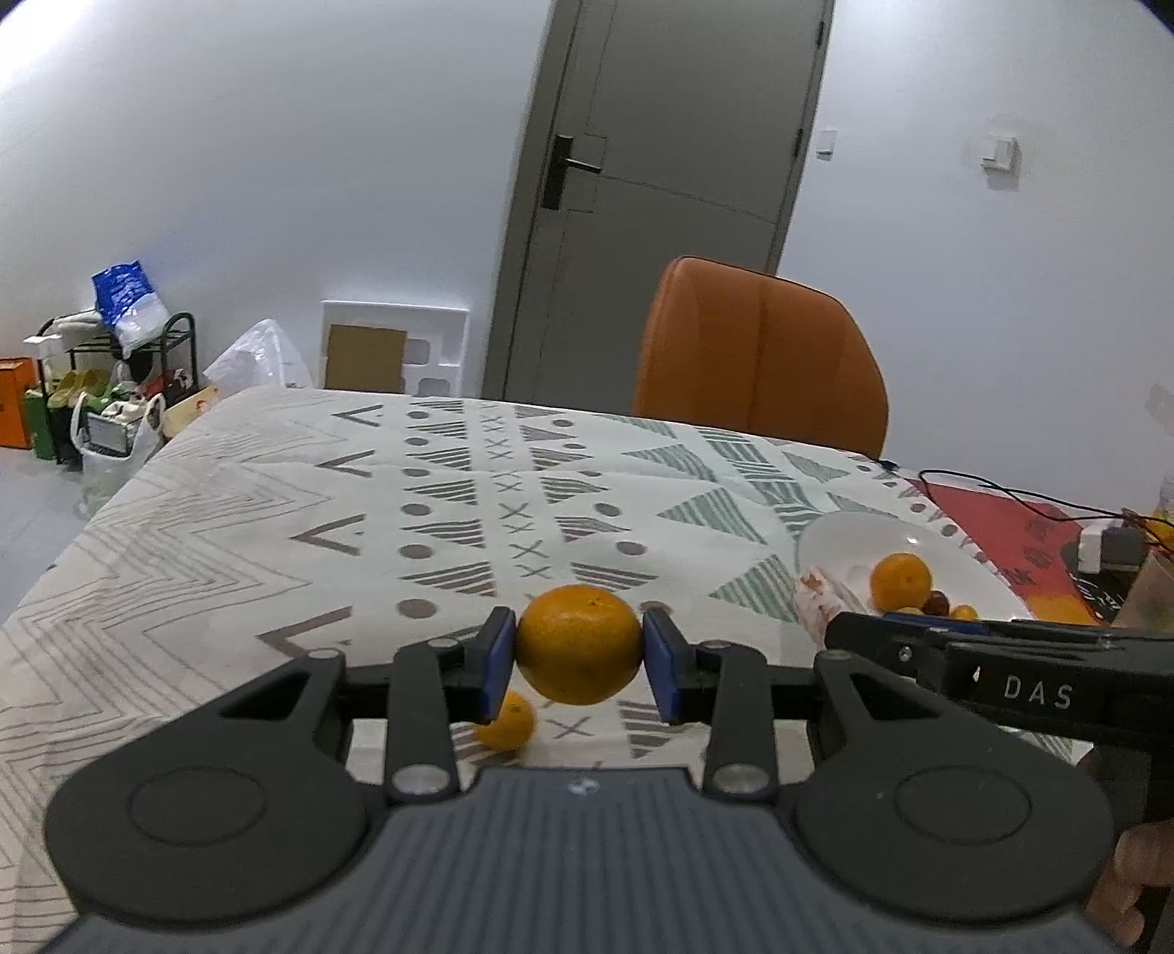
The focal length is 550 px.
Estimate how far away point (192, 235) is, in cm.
126.8
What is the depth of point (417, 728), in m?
0.071
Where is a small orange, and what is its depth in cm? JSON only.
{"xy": [902, 581], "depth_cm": 30.4}
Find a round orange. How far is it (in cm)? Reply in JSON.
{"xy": [577, 643], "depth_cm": 13.3}
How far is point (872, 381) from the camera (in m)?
0.814
